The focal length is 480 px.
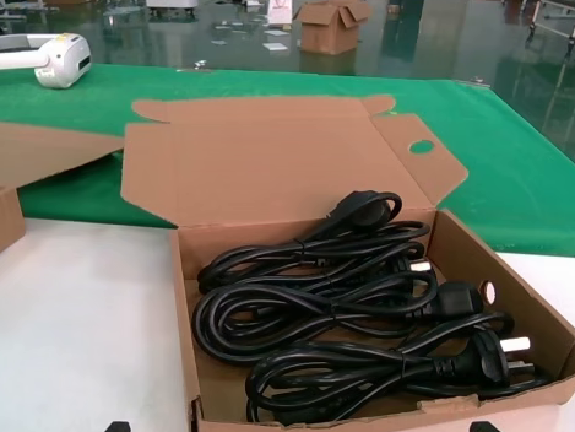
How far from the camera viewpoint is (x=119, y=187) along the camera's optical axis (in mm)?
524

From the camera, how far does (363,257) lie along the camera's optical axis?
1.245 feet

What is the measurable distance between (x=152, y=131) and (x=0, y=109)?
38.8cm

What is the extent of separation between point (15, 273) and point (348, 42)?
344.8 centimetres

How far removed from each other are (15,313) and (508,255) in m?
0.436

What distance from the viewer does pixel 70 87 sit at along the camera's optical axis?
820mm

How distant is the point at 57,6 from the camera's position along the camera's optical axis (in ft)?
15.869

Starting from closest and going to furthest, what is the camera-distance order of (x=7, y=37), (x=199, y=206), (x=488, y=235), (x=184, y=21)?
(x=199, y=206) → (x=488, y=235) → (x=7, y=37) → (x=184, y=21)

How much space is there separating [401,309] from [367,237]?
0.266 ft

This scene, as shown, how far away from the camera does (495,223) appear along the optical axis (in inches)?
19.57

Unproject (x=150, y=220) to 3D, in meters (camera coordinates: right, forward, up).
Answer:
(-0.140, 0.487, -0.005)

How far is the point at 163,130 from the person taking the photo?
0.497 m

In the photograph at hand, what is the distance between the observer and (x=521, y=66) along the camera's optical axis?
353.3cm

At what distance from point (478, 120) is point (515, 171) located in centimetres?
16.8

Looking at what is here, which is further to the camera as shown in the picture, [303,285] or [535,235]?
[535,235]

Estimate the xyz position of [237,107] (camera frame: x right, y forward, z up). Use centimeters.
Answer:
(-5.7, 55.0, 12.2)

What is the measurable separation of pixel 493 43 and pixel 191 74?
3.836 m

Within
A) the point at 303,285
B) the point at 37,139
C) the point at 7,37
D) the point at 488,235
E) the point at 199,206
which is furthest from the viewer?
the point at 7,37

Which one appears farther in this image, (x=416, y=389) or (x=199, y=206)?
(x=199, y=206)

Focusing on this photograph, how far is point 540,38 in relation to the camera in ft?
13.927

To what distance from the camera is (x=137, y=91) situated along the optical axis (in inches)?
32.17

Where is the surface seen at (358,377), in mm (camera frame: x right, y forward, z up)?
(43, 284, -97)

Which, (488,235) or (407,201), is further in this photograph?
(488,235)
